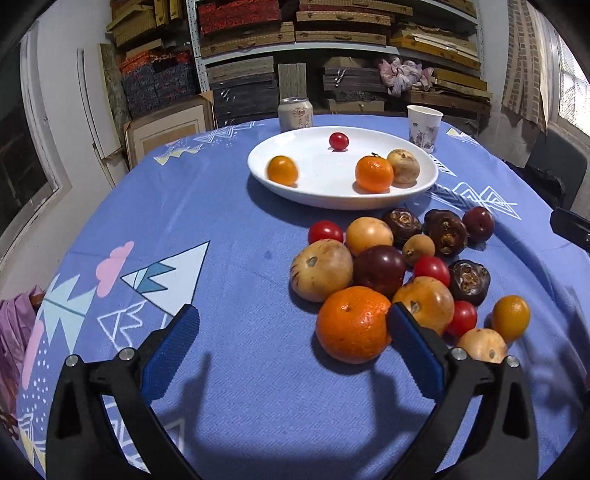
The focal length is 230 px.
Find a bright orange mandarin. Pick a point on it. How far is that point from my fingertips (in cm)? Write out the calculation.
Where the fingertips would meet: at (290, 302), depth ≈ 13.1 cm
Bright orange mandarin: at (281, 170), depth ≈ 24.6 cm
Forward = object depth − fingertip depth = 24.6 − 13.1 = 11.5 cm
Right of the fingertips ≈ -1.1 cm
Down from the fingertips ≈ -11.6 cm
Distance = √(forward² + right² + down²) = √(11.5² + (-1.1)² + (-11.6)²) = 16.4 cm
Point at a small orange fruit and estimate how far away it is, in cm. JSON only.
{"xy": [351, 327], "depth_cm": 11.2}
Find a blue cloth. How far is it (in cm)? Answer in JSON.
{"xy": [254, 402], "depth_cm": 11.4}
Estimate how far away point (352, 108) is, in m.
1.153
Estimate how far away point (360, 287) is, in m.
0.131
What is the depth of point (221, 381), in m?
0.125
